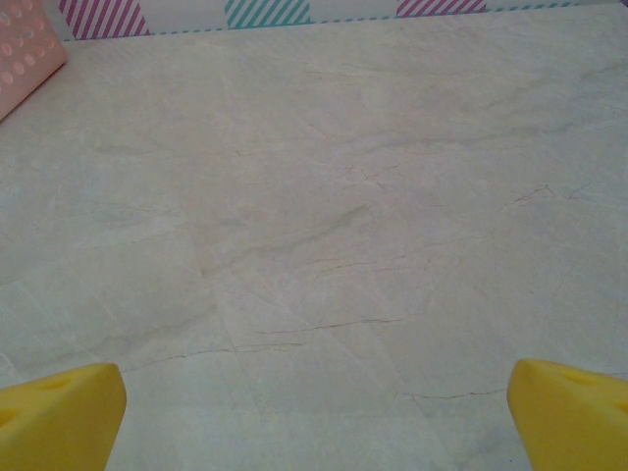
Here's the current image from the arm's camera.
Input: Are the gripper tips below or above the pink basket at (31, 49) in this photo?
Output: In the photo, the gripper tips are below the pink basket at (31, 49).
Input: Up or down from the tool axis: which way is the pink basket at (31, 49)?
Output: For pointing at the pink basket at (31, 49), the required vertical shift in the gripper's frame is up.
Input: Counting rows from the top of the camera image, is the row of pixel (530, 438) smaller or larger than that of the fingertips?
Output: The row number is larger for pixel (530, 438).
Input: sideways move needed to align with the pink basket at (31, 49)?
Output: For the fingers to line up with the pink basket at (31, 49), the hand should shift 234 mm left.
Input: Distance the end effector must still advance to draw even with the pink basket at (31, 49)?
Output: In the gripper's forward direction, the gap from the tips to the pink basket at (31, 49) measures 285 mm.
